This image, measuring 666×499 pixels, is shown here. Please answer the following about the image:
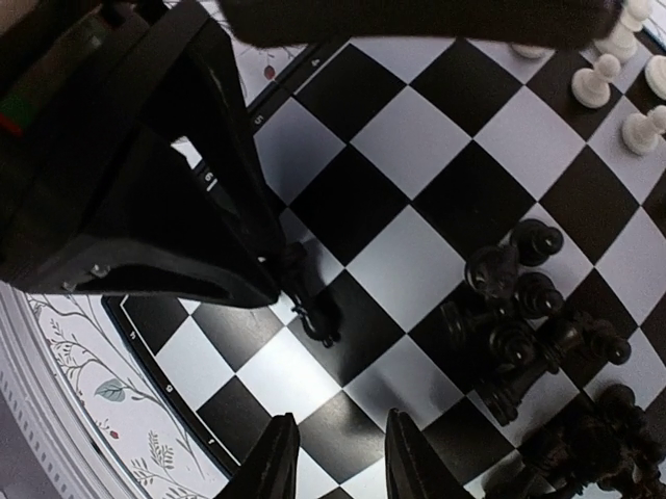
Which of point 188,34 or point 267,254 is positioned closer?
point 188,34

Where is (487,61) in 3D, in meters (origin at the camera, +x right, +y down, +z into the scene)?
(0.058, -0.070, 0.113)

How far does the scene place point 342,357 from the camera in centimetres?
12.3

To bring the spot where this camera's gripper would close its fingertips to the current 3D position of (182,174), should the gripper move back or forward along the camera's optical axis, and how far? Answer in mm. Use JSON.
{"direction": "back", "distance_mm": 32}

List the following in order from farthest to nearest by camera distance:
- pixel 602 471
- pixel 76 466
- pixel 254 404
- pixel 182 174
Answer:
pixel 76 466, pixel 254 404, pixel 602 471, pixel 182 174

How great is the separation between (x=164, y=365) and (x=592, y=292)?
0.581 ft

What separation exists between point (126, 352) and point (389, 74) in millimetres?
193

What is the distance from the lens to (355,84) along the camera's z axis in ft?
0.415

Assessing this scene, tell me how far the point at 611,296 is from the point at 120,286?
0.158m

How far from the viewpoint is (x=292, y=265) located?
122 millimetres

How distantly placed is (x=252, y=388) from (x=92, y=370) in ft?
0.434

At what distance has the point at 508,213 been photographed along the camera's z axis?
111mm

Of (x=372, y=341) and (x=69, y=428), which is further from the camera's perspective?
(x=69, y=428)

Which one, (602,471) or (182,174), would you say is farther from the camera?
(602,471)

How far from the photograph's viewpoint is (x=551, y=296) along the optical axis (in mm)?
86

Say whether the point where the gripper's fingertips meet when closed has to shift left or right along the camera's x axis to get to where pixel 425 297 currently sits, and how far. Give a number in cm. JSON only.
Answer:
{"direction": "right", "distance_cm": 2.9}

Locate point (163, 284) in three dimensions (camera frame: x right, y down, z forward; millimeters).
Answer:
(-49, 10, 93)

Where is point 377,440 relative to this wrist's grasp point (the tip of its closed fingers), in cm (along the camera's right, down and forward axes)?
(1.4, 1.9, 2.5)

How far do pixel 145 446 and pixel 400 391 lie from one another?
0.524 feet

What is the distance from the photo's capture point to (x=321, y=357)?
12.5 cm

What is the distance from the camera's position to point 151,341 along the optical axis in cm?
14.6

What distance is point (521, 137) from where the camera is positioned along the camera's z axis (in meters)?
0.110

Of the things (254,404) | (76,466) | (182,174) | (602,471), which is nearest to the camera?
(182,174)

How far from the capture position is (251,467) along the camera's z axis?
0.216 ft

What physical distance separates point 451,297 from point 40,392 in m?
0.305

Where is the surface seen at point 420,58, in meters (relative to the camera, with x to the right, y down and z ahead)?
(0.033, -0.072, 0.120)

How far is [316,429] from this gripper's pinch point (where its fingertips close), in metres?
0.037
